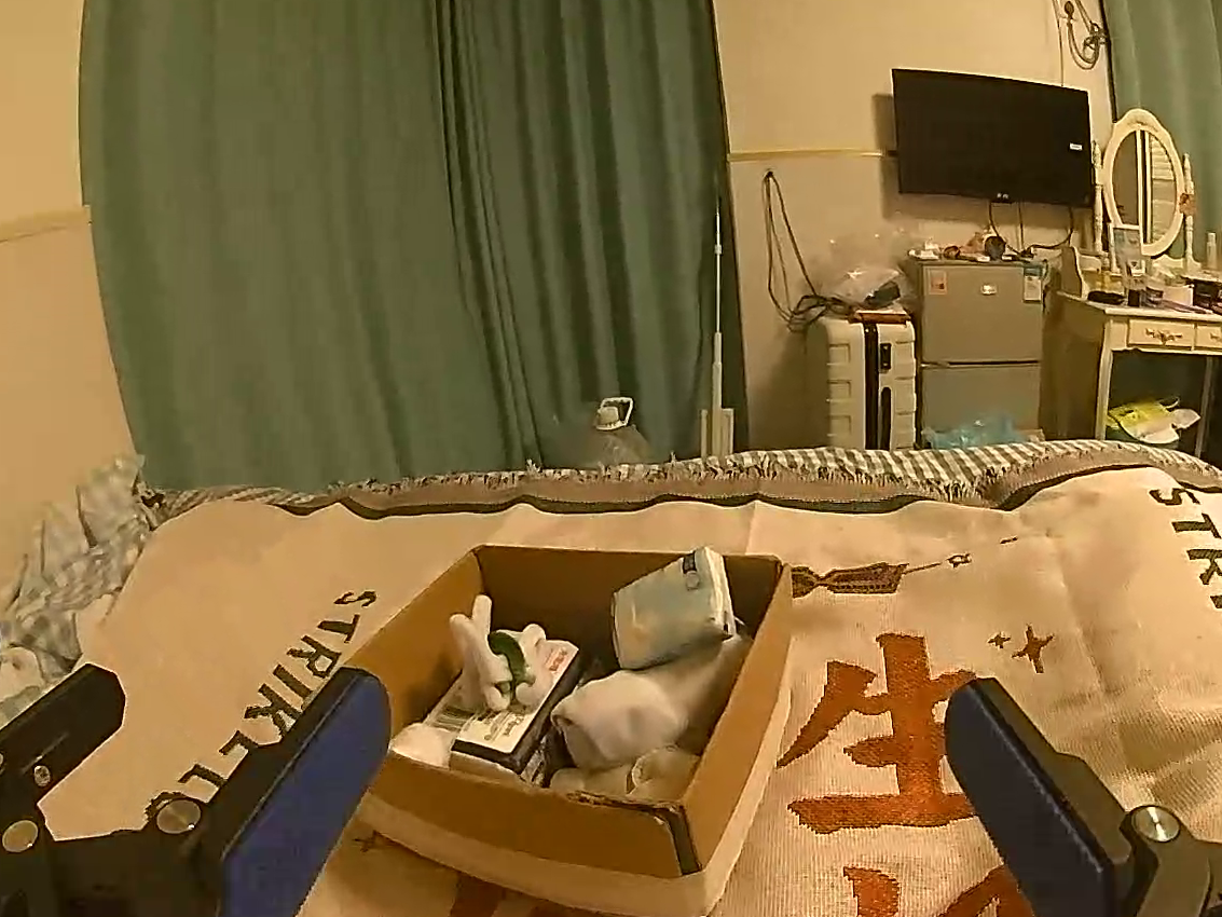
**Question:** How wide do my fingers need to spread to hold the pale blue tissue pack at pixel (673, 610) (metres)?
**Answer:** 0.052 metres.

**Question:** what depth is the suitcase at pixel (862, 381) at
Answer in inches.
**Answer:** 70.9 inches.

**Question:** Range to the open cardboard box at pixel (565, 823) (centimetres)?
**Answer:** 23.9 centimetres.

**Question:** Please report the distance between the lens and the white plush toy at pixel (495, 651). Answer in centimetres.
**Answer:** 37.2 centimetres.

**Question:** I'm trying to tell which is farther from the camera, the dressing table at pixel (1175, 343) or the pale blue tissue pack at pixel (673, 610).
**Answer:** The dressing table.

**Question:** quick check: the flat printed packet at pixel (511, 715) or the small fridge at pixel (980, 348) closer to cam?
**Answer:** The flat printed packet.

